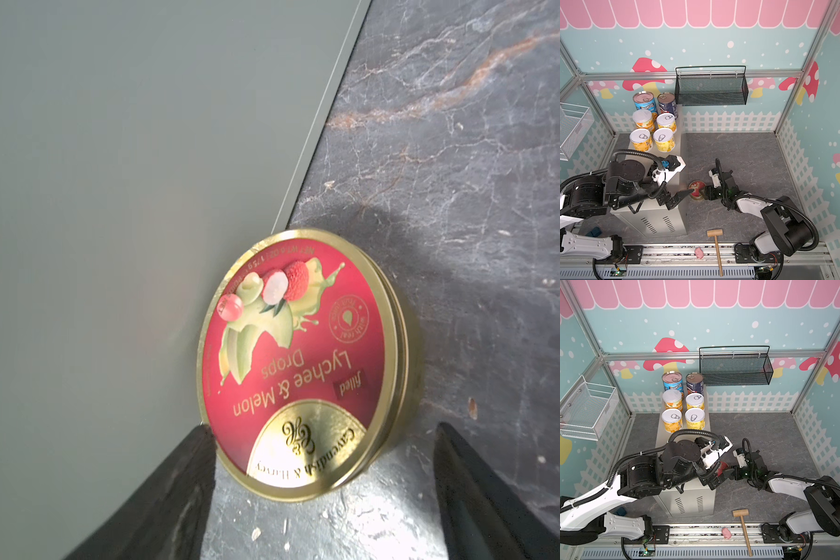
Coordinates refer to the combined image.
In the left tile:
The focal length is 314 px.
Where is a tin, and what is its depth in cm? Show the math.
Pixel: (299, 350)
Edges: (252, 246), (352, 478)
Apparent span = √((352 - 252)² + (478 - 246)²) = 253 px
Actual span ≈ 9.7 cm
Distance = focal length × actual span / apparent span = 314 × 9.7 / 253 = 12.0 cm
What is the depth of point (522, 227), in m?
0.129
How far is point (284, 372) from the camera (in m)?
0.124
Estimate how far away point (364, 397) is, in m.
0.106
